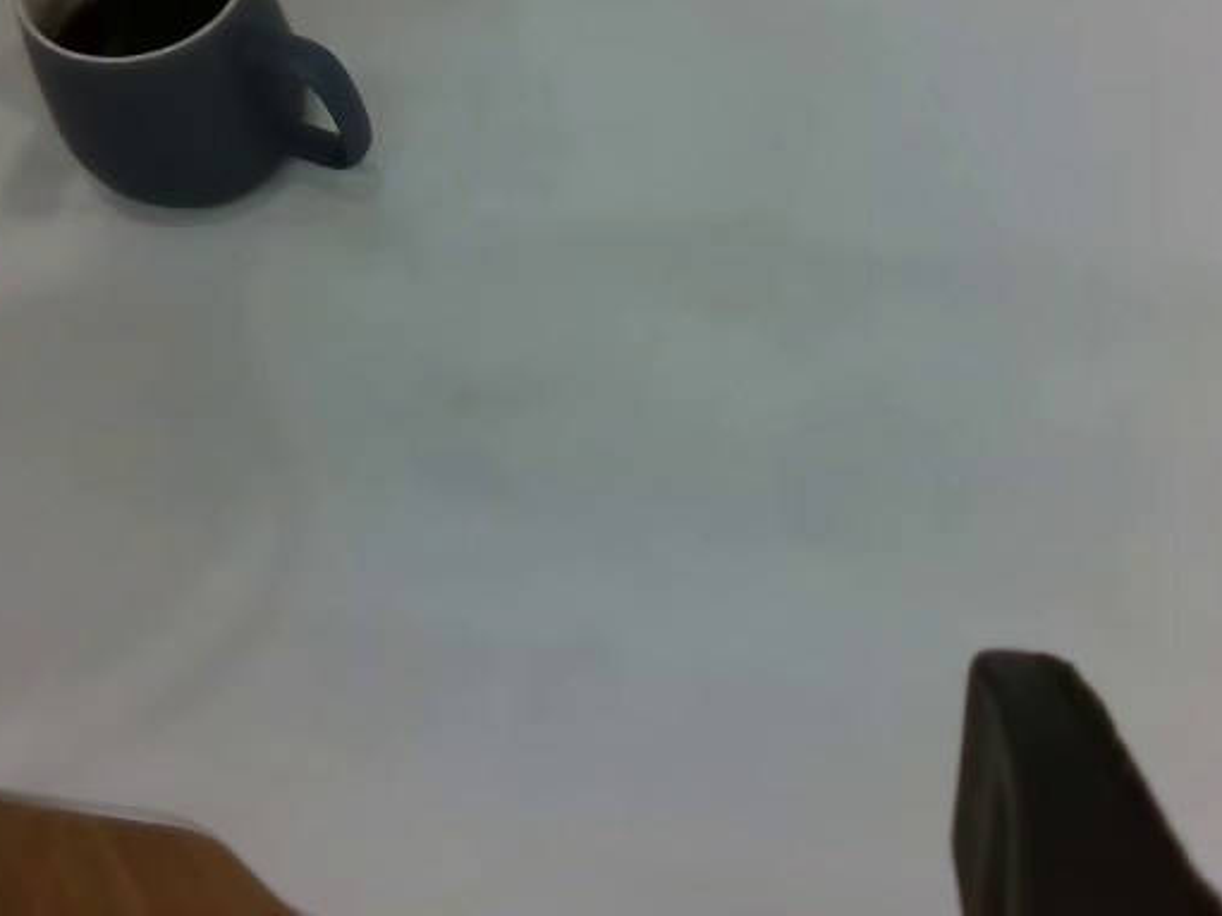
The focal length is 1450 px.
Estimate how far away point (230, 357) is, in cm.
54.9
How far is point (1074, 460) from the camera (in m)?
0.532
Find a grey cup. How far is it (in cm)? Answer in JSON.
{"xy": [178, 127], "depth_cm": 53.9}
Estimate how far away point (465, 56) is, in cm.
62.6
